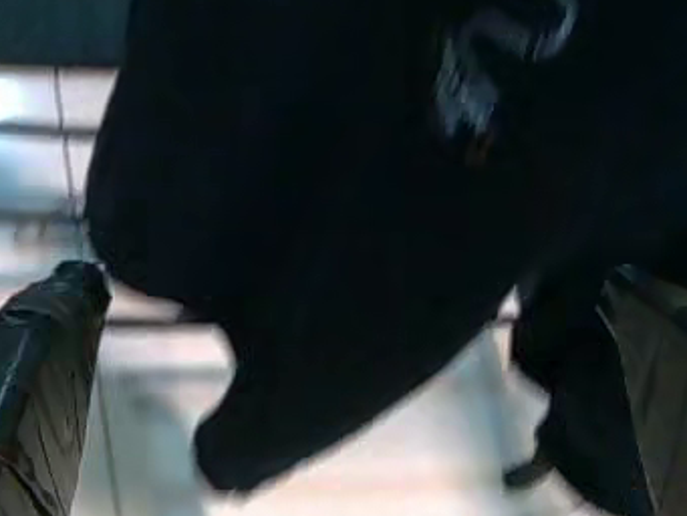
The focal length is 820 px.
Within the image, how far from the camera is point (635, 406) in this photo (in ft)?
0.34

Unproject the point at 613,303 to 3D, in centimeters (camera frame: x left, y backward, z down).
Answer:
(-3.5, -11.0, 0.6)

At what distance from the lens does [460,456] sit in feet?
2.90

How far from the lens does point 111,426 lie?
760 millimetres

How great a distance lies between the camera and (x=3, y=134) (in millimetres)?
857

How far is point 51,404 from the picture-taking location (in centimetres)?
8.1

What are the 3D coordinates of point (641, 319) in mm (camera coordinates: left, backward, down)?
(-36, -101, 7)

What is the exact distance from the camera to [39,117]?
0.88 meters

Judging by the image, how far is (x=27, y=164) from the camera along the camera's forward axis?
2.793 feet

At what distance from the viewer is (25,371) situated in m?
0.08

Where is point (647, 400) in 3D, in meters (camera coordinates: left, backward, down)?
(-0.036, -0.101, 0.016)

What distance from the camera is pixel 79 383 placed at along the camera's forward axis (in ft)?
0.30
